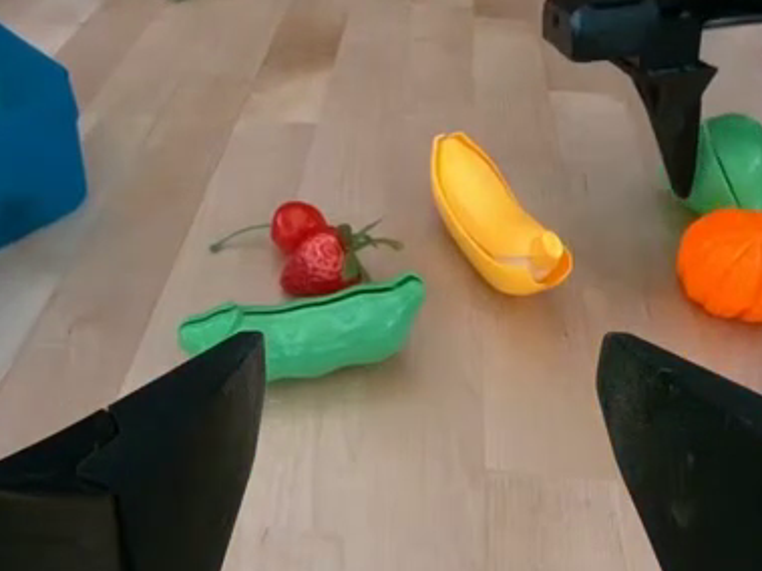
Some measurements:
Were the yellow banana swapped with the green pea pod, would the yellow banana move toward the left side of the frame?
Yes
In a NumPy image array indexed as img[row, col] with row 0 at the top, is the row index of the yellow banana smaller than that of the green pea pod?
Yes
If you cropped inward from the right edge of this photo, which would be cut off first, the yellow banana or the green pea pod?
The yellow banana
